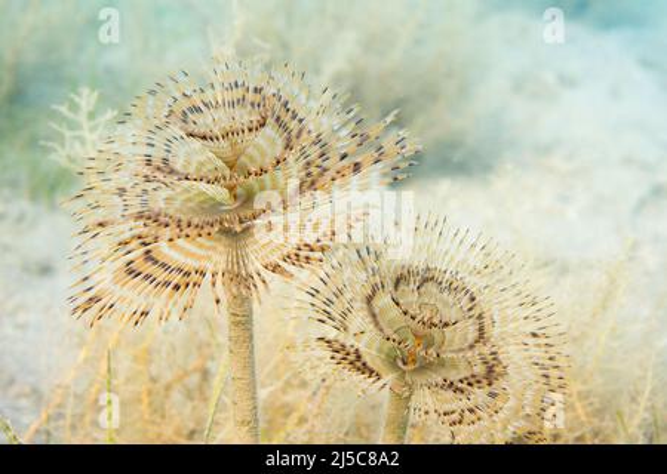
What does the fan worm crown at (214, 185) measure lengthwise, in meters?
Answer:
0.111
